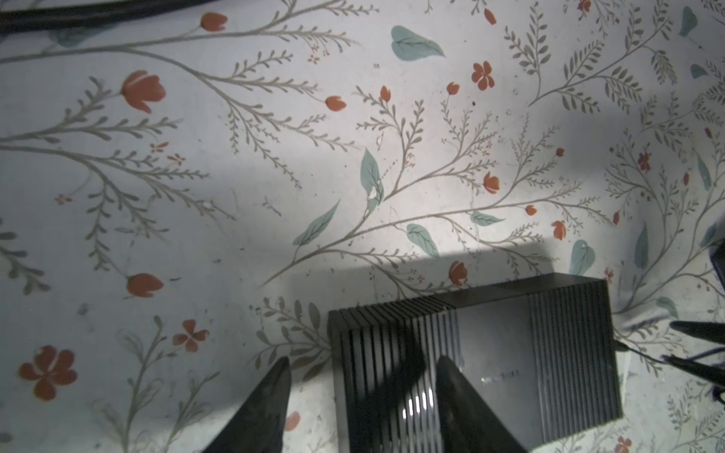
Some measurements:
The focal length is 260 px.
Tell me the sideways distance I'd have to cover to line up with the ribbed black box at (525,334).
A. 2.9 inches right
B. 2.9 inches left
A
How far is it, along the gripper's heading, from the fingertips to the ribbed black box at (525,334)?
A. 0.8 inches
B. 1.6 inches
A
